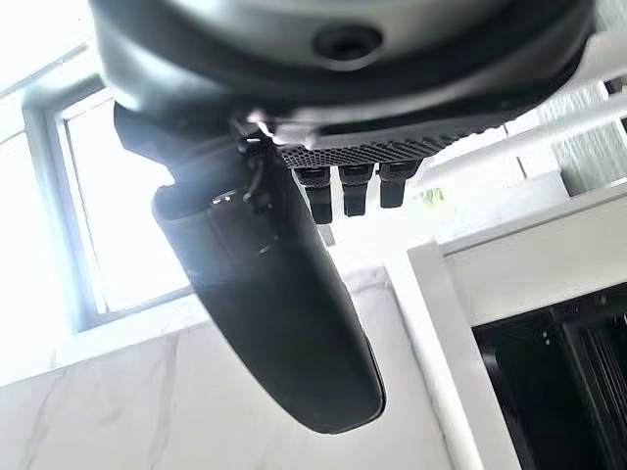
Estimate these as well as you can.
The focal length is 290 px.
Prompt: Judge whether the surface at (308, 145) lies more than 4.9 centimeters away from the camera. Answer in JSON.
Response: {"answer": true}

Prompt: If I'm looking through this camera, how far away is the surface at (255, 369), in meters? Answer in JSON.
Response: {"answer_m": 0.08}

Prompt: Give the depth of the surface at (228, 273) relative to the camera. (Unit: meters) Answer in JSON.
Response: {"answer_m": 0.07}

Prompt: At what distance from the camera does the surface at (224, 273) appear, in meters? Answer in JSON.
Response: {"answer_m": 0.07}

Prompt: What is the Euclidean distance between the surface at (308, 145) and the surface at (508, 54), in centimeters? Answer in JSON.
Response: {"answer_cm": 4}

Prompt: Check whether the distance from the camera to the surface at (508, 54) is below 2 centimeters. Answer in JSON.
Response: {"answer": false}

